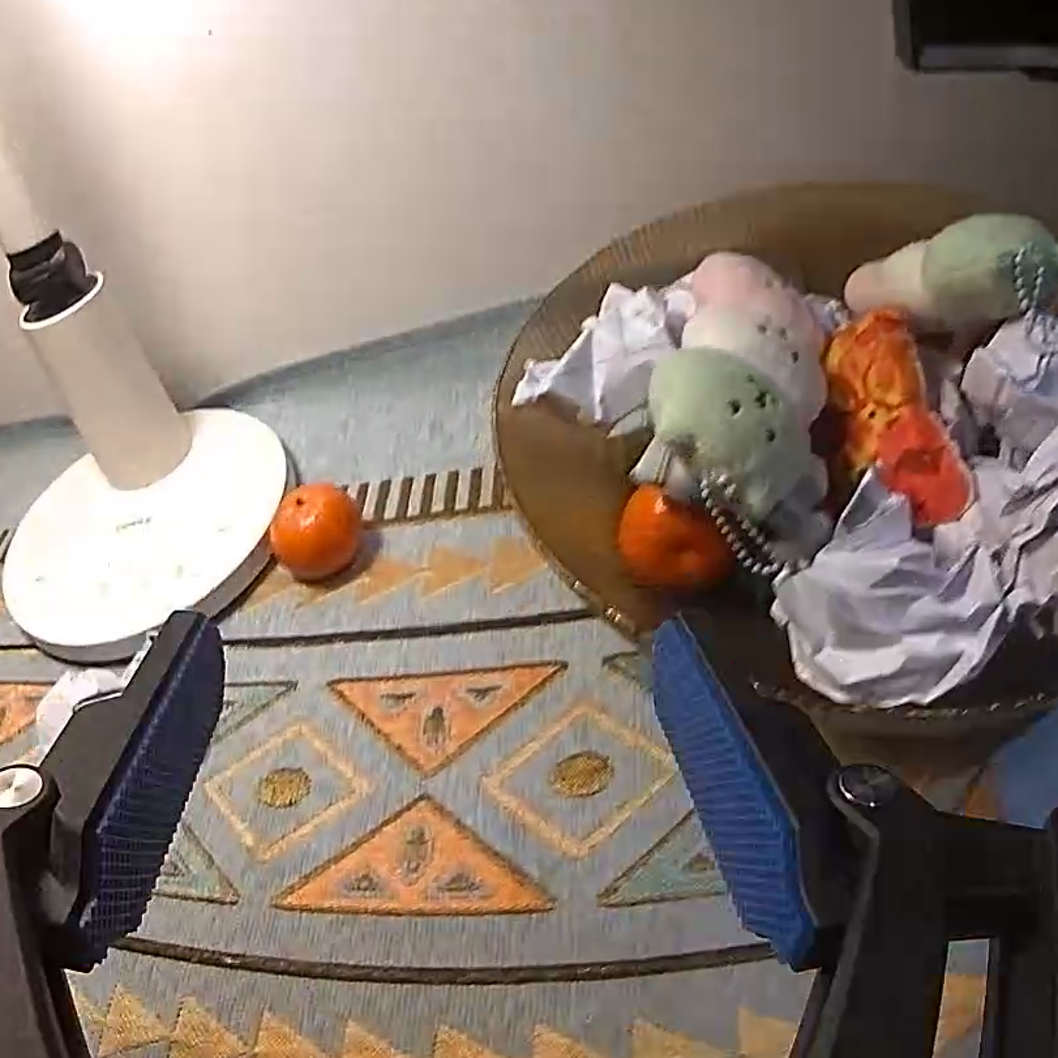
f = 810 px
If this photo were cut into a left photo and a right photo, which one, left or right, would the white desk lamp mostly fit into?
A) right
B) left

B)

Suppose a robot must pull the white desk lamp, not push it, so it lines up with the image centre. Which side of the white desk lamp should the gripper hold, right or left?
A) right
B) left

A)

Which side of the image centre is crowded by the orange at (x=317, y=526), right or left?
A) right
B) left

B)

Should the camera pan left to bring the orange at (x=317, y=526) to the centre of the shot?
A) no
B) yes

B)

